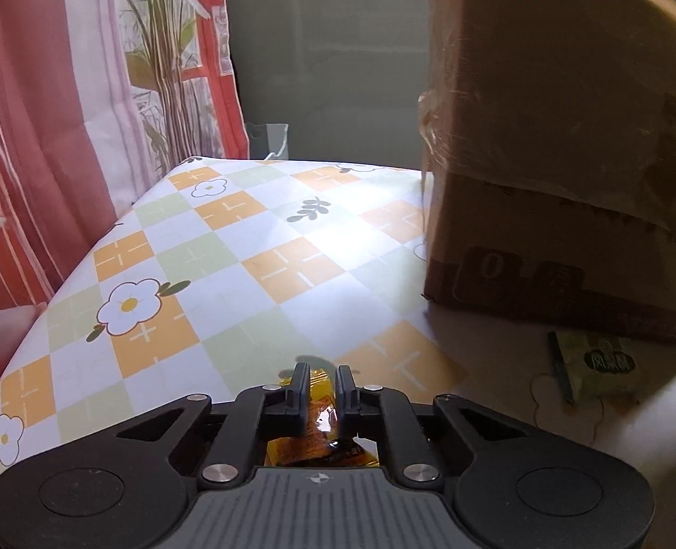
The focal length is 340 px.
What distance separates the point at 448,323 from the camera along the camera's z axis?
0.676 feet

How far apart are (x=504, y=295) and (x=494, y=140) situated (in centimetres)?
9.7

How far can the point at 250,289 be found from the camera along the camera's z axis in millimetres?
228

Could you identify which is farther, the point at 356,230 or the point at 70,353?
the point at 356,230

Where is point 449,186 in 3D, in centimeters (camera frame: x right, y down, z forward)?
(5.5, -4.4, 16.0)

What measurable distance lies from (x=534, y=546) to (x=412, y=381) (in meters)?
0.142

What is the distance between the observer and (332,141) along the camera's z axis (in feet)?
4.394

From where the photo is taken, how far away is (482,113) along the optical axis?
0.129 meters

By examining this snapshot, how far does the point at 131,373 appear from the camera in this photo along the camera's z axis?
0.173 meters

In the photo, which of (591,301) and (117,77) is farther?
(117,77)

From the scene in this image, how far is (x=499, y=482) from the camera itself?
0.172ft

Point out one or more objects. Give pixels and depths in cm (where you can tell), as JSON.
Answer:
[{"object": "small yellow snack packet", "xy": [309, 453], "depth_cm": 11.2}, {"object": "red curtain", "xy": [30, 142]}, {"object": "flower-patterned tablecloth", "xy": [236, 257], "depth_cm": 25.4}, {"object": "cardboard box", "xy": [556, 188], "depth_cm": 13.8}, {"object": "small pale-green packet", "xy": [602, 366], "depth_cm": 15.6}]

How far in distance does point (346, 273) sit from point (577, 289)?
0.157 metres

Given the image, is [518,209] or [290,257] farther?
[290,257]

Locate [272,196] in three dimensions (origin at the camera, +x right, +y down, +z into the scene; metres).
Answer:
(-0.064, -0.077, 0.327)

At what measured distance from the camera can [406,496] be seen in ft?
0.171

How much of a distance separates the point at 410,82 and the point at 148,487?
1390mm

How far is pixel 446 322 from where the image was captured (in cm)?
20.7
